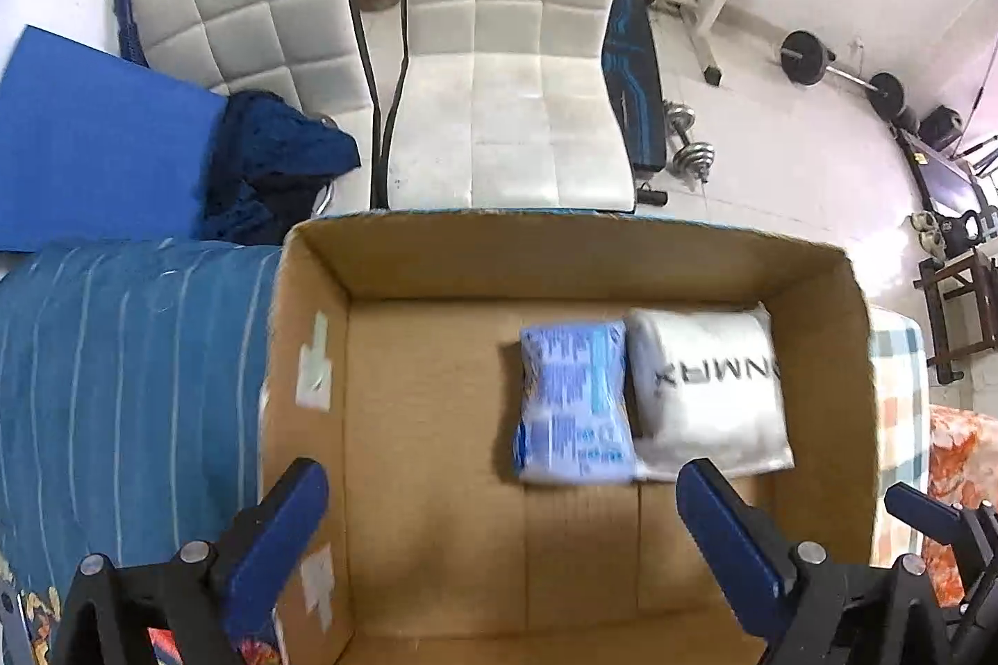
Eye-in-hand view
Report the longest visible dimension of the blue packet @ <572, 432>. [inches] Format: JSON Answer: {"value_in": 4}
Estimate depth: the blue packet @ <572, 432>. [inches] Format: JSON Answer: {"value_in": 9}
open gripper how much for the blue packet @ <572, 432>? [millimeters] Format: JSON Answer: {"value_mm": 57}
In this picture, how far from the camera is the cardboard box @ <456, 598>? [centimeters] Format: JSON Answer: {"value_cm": 24}
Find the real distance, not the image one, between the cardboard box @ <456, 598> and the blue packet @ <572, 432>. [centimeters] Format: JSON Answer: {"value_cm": 14}
